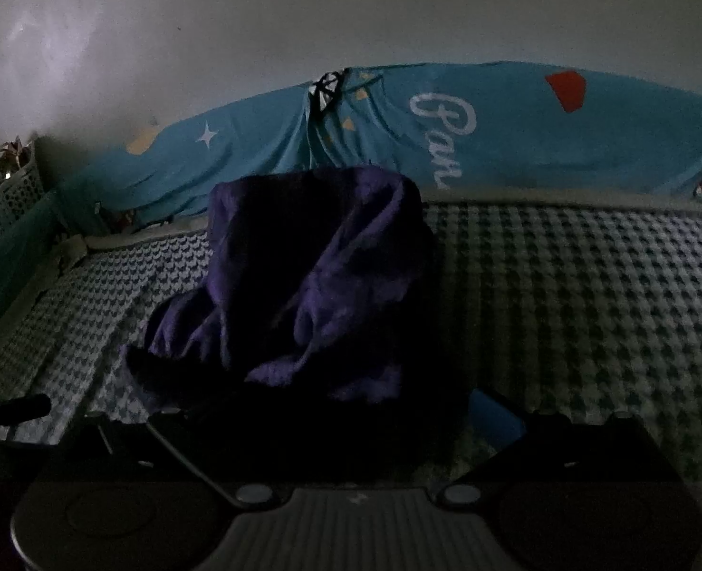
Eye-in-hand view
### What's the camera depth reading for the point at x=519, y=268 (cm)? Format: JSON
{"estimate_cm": 31.4}

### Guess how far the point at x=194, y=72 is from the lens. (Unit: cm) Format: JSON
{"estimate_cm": 49.7}

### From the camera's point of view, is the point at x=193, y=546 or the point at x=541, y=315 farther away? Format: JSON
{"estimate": "point at x=541, y=315"}

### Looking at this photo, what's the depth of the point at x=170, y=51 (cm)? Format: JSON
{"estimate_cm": 47.1}

